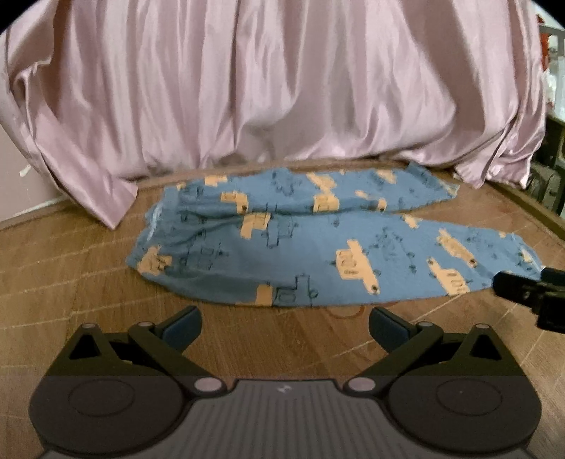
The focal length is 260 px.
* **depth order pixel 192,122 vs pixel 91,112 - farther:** Pixel 192,122
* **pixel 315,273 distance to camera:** 0.28 m
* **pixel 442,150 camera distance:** 0.58 m
